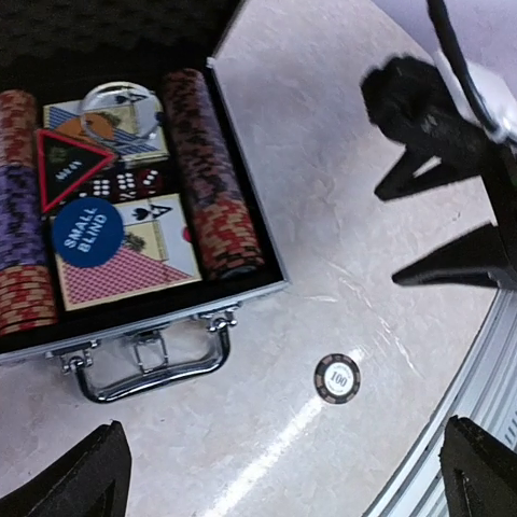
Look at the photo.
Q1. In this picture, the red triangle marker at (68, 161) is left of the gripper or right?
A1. Left

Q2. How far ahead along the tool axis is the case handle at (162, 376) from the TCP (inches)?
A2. Approx. 4.4 inches

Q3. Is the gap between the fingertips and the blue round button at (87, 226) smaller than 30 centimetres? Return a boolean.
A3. True

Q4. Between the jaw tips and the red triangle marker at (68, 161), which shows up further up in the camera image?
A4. The red triangle marker at (68, 161)

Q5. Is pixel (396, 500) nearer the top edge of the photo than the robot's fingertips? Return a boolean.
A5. False

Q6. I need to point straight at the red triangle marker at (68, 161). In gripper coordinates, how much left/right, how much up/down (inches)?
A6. 5.5 inches to the left and 1.9 inches up

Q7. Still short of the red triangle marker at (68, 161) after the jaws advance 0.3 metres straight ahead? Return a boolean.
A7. False

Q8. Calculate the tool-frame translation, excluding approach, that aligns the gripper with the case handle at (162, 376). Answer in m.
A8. 0.076 metres to the left and 0.083 metres down

